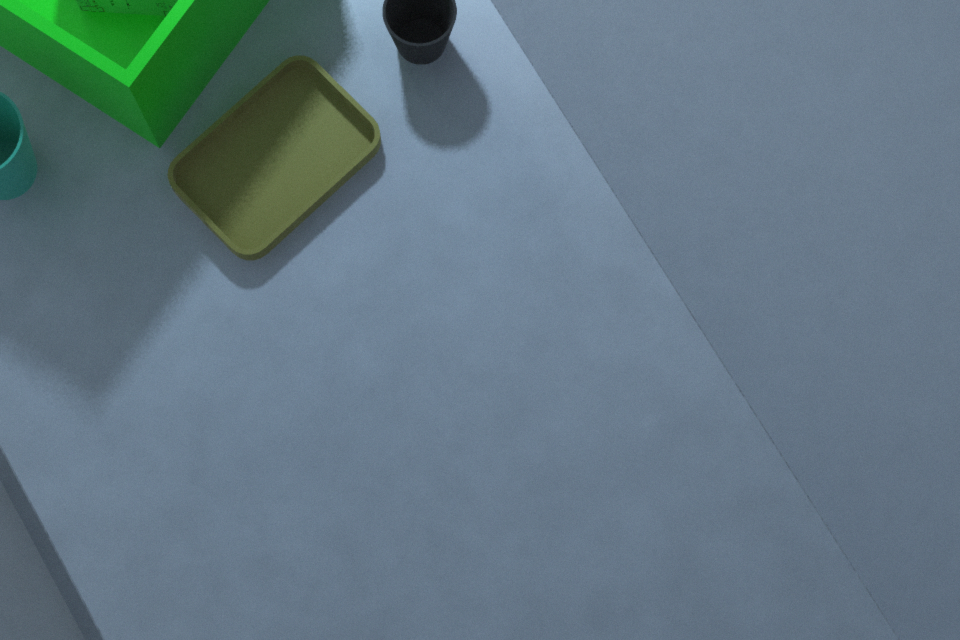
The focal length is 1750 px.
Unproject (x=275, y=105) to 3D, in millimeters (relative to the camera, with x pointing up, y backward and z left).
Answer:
(218, -1770, 207)

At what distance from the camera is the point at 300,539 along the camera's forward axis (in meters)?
1.67

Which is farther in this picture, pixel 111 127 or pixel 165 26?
pixel 111 127

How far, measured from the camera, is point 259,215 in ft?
5.72

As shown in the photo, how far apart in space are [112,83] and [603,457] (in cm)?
58.5

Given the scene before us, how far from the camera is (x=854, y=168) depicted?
2.76 metres

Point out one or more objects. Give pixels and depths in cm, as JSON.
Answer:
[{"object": "cup", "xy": [420, 27], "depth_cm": 179.1}]

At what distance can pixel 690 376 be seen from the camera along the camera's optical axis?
1712mm

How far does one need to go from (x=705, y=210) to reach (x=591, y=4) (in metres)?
0.39

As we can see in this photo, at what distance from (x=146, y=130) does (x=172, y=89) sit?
5.3cm

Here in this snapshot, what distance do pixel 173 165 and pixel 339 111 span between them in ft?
0.58

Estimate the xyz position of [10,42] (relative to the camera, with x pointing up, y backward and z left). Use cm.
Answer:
(27.6, -173.9, 46.8)

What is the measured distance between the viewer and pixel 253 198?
1747mm

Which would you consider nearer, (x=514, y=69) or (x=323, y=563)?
(x=323, y=563)

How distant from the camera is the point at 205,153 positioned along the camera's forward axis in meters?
1.76

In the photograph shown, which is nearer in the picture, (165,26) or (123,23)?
(165,26)

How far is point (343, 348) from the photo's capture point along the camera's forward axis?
67.52 inches

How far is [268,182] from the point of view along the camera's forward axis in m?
1.75
